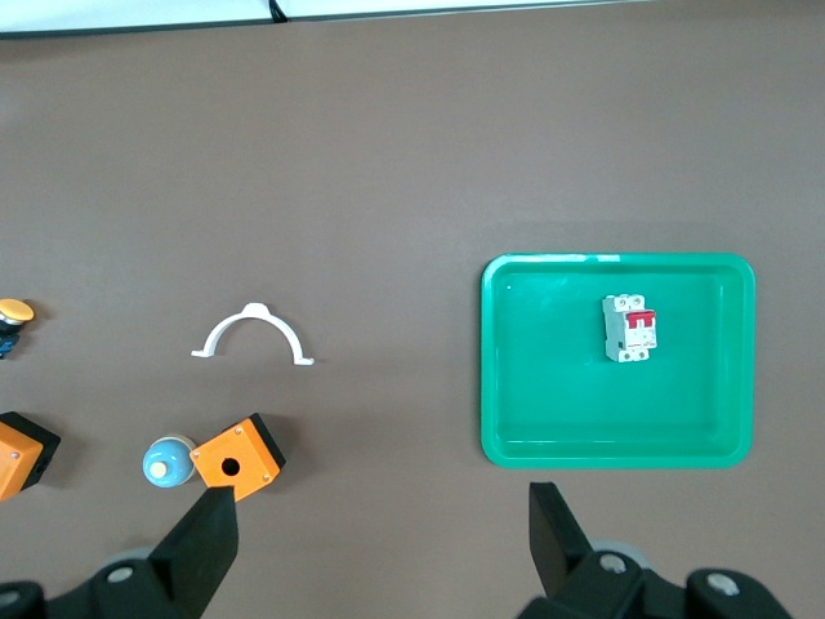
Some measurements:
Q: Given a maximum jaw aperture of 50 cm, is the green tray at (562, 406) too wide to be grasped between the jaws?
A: Nope.
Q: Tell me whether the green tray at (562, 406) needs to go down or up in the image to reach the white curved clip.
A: Up.
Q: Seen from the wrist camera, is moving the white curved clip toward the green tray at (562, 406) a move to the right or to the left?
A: Right.
